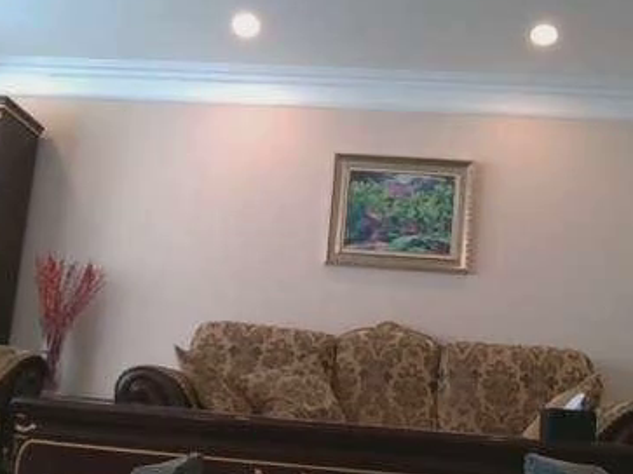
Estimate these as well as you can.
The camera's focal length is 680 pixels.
Operator: Compare pixel (536, 415) with pixel (346, 305): which one is closer to the camera?
Robot: pixel (536, 415)
Operator: How far off is pixel (245, 464) from whoever took this picture? [metres]
Robot: 1.57
Operator: What's the depth to pixel (377, 199)? [metres]
Robot: 3.86
